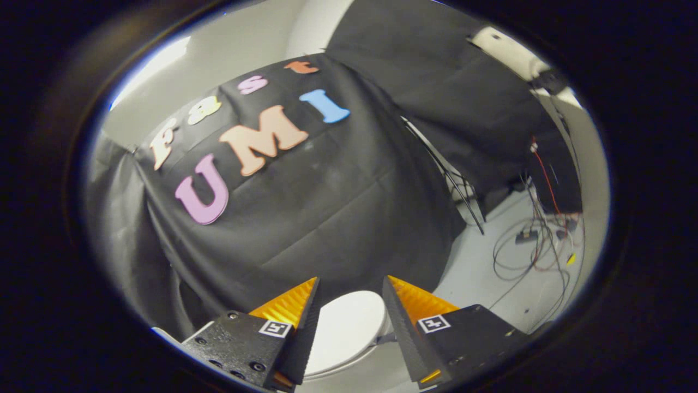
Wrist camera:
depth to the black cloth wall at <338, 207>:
69.9 cm
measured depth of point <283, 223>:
66.0 cm
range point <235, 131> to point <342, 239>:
83.8 cm
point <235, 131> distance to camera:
71.1 cm
